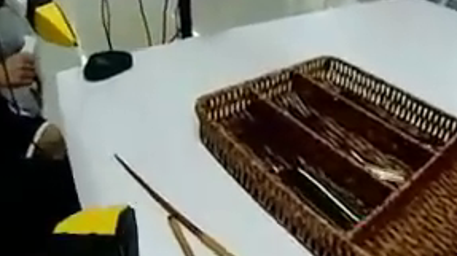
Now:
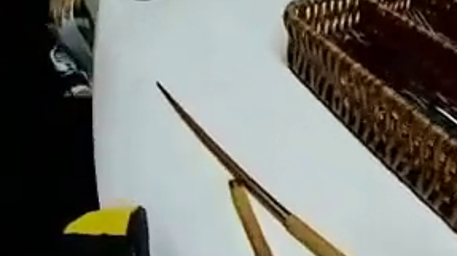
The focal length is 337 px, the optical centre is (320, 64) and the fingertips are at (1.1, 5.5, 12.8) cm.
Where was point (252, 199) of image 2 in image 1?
[182, 226]
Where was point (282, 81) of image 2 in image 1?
[197, 152]
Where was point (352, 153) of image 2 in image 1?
[239, 197]
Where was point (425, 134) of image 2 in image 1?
[274, 186]
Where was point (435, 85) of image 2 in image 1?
[299, 151]
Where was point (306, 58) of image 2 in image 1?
[210, 137]
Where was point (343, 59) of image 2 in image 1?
[229, 141]
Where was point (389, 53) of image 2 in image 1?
[270, 129]
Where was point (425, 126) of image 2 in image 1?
[274, 181]
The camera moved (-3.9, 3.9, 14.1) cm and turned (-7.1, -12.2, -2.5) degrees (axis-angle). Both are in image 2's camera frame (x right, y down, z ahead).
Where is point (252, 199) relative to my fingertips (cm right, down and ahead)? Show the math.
Same point in image 1: (182, 226)
Lens distortion: too large to triangulate
Estimated depth ≈ 18.0 cm
Right of the camera ≈ -3.9 cm
Down from the camera ≈ 7.8 cm
Offset = (right, down, depth) - fingertips = (-3.9, 7.8, 18.0) - (1.1, 5.5, 12.8) = (-5.0, 2.3, 5.2) cm
Between the fingers? no
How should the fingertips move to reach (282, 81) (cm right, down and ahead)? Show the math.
Same point in image 1: (197, 152)
Lens distortion: too large to triangulate
Estimated depth ≈ 28.1 cm
Right of the camera = (x - centre x) · depth / focal length = (282 - 320) · 28.1 / 337 = -3.2 cm
Down from the camera = (y - centre y) · depth / focal length = (81 - 64) · 28.1 / 337 = 1.4 cm
Offset = (right, down, depth) - fingertips = (-3.2, 1.4, 28.1) - (1.1, 5.5, 12.8) = (-4.3, -4.1, 15.3) cm
Between the fingers? no
